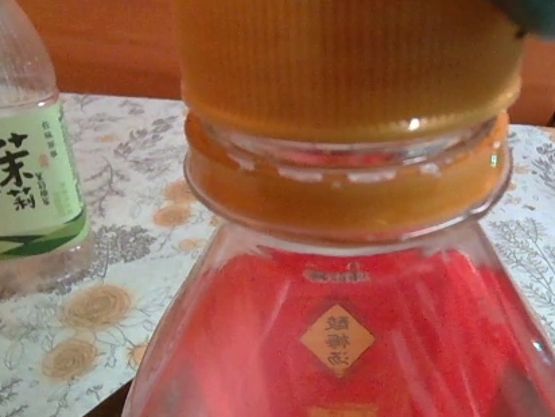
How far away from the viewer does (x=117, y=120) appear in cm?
58.7

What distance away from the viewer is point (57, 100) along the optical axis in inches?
12.06

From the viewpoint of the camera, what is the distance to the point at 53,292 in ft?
1.14

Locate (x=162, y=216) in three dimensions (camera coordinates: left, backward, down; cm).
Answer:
(8.8, -42.1, 0.6)

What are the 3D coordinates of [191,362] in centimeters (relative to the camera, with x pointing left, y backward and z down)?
(1.1, -6.8, 1.9)

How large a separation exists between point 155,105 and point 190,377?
587 mm

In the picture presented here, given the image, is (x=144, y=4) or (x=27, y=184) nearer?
(x=27, y=184)

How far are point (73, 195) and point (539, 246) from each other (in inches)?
12.74

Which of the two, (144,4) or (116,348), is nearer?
(116,348)

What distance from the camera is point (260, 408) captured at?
0.06 metres

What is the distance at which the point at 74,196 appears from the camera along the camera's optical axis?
33.2 cm

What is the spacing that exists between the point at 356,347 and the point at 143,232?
35.8cm

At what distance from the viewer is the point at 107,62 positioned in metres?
0.69

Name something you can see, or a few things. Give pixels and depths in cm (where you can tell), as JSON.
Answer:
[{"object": "red bottle", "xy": [350, 416], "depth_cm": 6.0}, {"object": "clear bottle", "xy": [0, 119]}, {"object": "orange cap", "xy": [344, 24]}]

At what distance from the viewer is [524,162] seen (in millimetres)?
494

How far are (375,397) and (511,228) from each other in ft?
1.24

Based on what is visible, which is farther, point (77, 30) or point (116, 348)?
point (77, 30)

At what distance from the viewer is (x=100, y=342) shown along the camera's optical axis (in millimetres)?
309
